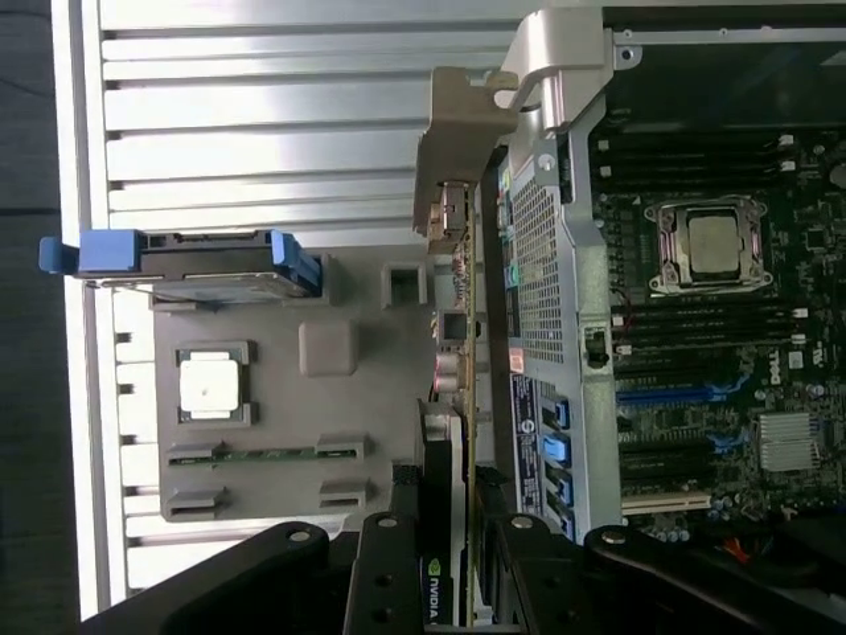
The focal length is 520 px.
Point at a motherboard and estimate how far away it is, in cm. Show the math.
Location: (721, 225)
Edges: (717, 132), (717, 532)
Apparent size = 532 - 132 = 400 px
Actual size: about 31.3 cm
Depth = focal length * actual size / apparent size = 520 * 31.3 / 400 = 40.7 cm
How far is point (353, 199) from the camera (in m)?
0.42
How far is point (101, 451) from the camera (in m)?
0.41
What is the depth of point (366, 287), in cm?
41.1
